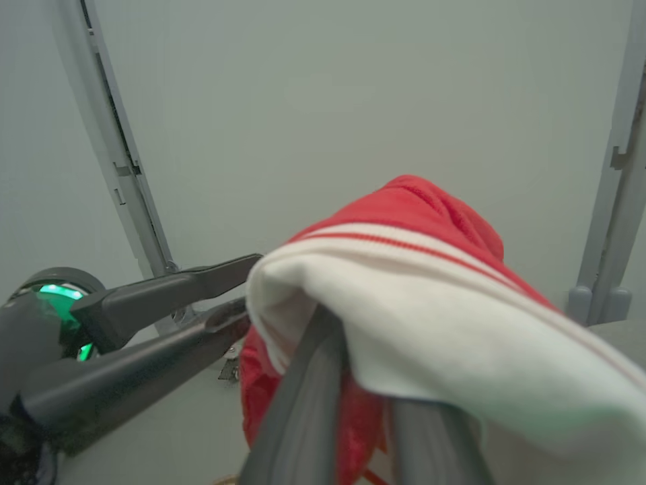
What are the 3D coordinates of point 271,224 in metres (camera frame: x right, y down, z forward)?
(-0.115, -0.040, 0.763)

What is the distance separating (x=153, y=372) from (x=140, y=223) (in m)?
0.790

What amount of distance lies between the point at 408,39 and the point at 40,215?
2.256 feet

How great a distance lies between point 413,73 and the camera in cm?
54.0

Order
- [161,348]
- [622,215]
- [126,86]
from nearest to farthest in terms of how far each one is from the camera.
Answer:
[161,348] → [622,215] → [126,86]

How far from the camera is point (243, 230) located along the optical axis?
0.795 metres

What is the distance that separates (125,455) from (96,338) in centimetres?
71.1

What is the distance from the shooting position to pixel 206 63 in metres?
0.649

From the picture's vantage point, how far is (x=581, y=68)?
46.2 centimetres

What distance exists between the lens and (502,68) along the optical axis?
1.629ft

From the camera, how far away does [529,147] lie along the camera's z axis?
1.739ft

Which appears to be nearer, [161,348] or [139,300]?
[161,348]

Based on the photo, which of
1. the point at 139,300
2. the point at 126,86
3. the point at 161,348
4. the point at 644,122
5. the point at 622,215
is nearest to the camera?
the point at 161,348

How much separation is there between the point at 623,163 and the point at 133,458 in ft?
3.421

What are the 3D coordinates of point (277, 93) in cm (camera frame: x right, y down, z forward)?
(-8.4, -27.9, 62.9)

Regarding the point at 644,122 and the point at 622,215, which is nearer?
the point at 644,122

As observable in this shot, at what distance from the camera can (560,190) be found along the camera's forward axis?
53.8 centimetres

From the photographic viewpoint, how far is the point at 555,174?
532 mm

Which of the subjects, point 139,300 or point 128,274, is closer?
point 139,300

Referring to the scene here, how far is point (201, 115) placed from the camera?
2.297ft

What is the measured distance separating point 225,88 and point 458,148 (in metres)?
0.458

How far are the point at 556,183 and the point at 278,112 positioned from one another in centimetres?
52.3

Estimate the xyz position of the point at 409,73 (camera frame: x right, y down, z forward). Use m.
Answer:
(0.145, -0.284, 0.543)
